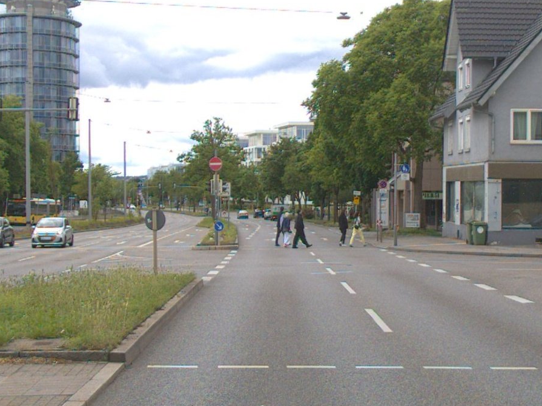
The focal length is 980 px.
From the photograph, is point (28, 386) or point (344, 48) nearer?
point (28, 386)

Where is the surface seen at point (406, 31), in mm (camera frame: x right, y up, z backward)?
(8426, 10137, -60487)

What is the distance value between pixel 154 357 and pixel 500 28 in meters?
40.0

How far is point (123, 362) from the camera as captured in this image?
9.76 metres

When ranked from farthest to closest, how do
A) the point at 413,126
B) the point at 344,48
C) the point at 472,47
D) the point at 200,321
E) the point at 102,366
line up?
the point at 344,48 > the point at 413,126 > the point at 472,47 > the point at 200,321 > the point at 102,366

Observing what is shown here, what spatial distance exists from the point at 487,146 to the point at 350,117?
18.6 meters

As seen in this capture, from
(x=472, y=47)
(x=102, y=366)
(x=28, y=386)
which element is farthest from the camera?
(x=472, y=47)

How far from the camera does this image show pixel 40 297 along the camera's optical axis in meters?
13.5

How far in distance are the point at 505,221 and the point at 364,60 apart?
20.0 m

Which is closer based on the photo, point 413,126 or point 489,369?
point 489,369

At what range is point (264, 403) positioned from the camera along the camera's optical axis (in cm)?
798

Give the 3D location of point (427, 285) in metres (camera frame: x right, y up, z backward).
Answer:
(3.43, -1.71, -21.23)

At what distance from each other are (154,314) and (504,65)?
34.5 m

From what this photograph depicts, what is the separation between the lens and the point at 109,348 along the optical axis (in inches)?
390

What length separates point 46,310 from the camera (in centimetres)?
1193

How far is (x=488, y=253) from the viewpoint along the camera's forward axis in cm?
3728

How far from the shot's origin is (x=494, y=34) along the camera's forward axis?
4710 centimetres

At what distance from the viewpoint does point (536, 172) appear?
43.5 m

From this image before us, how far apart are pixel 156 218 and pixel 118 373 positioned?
10589 mm

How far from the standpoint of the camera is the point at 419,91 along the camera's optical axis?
196 ft

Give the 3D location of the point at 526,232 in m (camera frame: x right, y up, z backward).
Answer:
(11.50, -1.24, -43.57)

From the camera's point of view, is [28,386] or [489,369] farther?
[489,369]

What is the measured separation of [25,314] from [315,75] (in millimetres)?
52930
